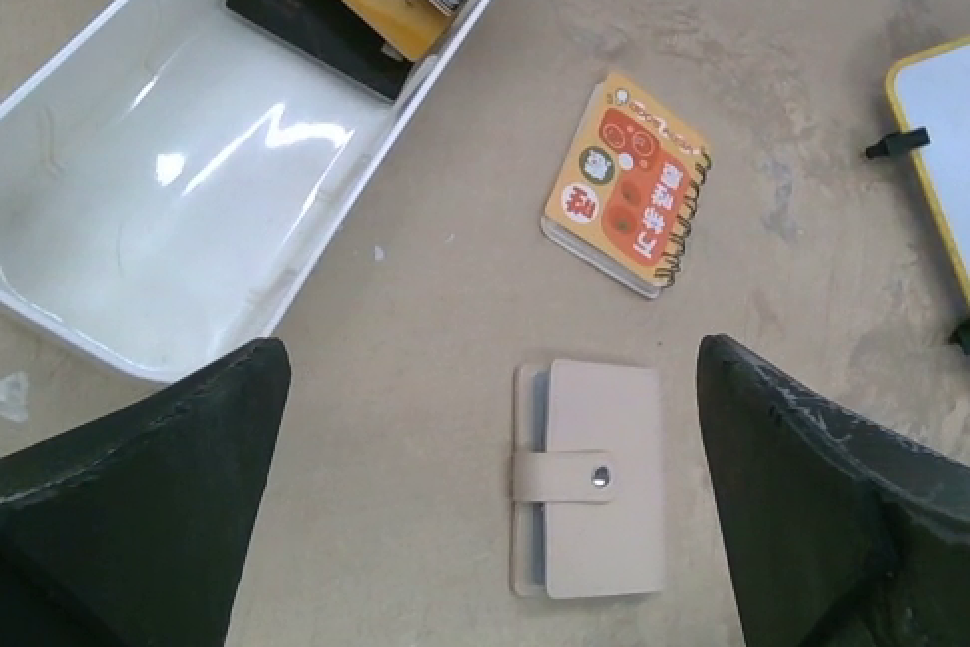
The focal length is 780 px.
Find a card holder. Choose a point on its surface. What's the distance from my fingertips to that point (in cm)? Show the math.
Where the fingertips would meet: pixel (489, 355), depth ~ 14.8 cm
Card holder: pixel (587, 478), depth ~ 35.6 cm
Forward = object depth - fingertip depth = 35.6 - 14.8 = 20.8 cm
Right of the fingertips ~ 3.3 cm
Down from the fingertips ~ 9.1 cm
Straight-line distance = sqrt(forward**2 + right**2 + down**2) = sqrt(20.8**2 + 3.3**2 + 9.1**2) = 22.9 cm
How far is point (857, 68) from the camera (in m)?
0.585
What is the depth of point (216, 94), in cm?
33.6
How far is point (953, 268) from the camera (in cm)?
58.0
